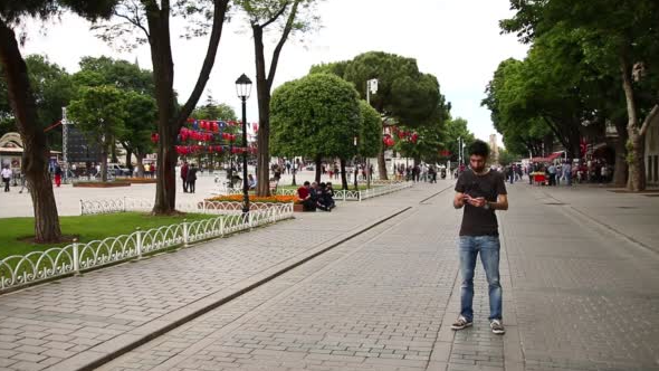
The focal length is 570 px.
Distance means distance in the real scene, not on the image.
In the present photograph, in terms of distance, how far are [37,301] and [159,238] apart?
4.90 m

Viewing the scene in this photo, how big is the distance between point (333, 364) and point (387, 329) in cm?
119

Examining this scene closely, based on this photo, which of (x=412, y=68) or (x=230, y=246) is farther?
(x=412, y=68)

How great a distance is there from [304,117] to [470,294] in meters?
22.4

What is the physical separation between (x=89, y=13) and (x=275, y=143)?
18489 mm

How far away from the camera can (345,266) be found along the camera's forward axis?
379 inches

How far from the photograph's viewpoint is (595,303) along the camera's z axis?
6877 mm

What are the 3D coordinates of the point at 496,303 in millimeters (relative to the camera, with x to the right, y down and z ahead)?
(1656, 1168, 5696)

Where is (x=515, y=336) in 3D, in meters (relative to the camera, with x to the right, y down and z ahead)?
(1.79, 1.46, 5.54)

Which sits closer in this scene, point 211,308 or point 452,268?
point 211,308

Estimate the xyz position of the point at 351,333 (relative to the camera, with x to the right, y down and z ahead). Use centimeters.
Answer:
(21, 146, 567)

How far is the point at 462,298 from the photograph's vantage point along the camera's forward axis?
587 centimetres

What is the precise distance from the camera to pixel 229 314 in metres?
6.55

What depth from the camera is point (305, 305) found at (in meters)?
6.90

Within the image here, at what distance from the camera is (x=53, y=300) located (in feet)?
22.5

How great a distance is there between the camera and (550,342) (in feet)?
17.5

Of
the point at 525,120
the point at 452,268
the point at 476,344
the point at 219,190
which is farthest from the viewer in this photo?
the point at 525,120

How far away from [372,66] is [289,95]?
19015 mm

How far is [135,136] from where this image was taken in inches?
2300

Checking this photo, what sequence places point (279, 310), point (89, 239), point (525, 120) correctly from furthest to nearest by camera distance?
1. point (525, 120)
2. point (89, 239)
3. point (279, 310)

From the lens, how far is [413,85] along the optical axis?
148ft

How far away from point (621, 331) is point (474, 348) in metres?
1.65

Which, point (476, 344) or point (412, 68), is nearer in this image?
point (476, 344)
